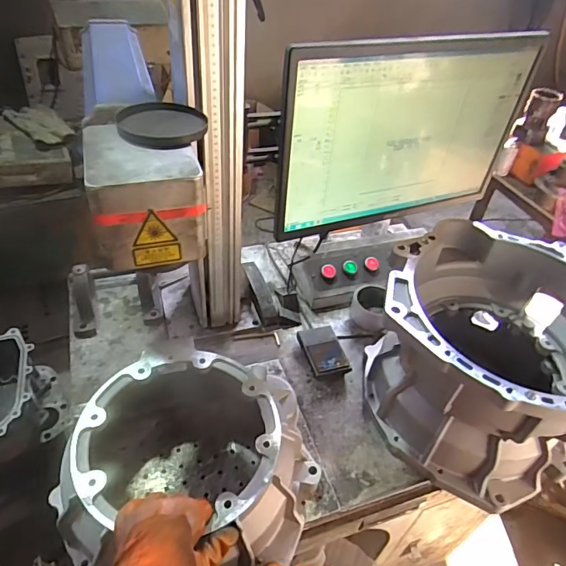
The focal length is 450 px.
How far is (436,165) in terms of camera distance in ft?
2.526

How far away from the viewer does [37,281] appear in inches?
63.79

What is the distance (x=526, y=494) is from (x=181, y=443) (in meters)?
0.514

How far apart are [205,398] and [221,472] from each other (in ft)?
0.395

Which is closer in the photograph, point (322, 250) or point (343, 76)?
point (343, 76)

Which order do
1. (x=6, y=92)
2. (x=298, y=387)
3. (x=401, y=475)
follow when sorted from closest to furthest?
(x=401, y=475)
(x=298, y=387)
(x=6, y=92)

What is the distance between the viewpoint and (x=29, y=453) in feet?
3.175

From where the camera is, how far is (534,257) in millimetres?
699

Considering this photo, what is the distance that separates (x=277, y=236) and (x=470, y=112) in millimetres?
365

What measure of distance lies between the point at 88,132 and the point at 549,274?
0.677 m

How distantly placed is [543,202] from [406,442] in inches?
65.57

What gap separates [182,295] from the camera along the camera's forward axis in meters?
0.904

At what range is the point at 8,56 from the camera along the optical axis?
2.118m

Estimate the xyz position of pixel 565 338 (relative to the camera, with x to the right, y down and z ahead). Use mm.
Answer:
(441, 86, 700)

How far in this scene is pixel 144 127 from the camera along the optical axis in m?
0.449

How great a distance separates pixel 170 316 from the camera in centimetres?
85.7

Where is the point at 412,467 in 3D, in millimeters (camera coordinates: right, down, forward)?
(196, 280, 680)

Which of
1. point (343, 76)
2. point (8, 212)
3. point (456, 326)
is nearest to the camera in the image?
point (343, 76)

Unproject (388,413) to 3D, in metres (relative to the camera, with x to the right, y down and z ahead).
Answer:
(0.162, 0.202, 0.694)

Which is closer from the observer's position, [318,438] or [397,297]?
[397,297]

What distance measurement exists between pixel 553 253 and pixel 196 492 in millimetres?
641

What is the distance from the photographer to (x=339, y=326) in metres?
0.888

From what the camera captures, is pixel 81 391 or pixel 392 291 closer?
pixel 392 291
